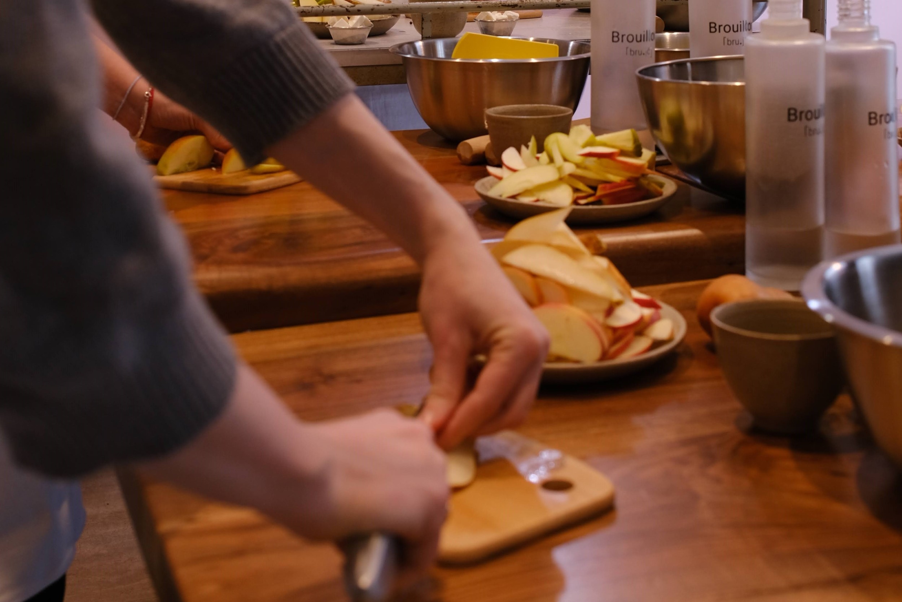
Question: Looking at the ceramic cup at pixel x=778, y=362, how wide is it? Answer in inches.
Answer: 3.5

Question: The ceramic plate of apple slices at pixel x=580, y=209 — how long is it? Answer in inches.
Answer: 7.8

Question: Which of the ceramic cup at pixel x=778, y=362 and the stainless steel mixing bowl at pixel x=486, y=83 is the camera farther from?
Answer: stainless steel mixing bowl

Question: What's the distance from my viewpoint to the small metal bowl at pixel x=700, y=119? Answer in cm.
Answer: 150.8

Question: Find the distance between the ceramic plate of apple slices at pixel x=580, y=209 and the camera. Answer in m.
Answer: 1.506

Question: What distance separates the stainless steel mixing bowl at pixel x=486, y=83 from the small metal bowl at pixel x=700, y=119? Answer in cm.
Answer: 42.4

